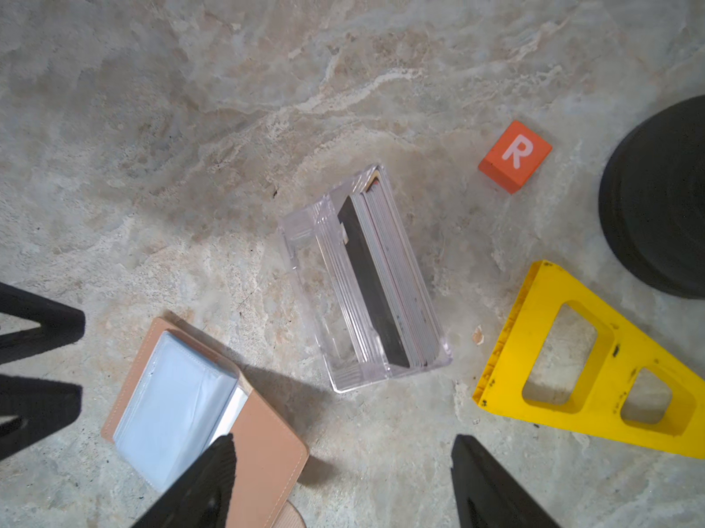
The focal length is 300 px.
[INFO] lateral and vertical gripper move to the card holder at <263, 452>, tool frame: left 5.2cm; down 10.0cm
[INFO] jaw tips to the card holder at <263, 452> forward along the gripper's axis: 7.2cm
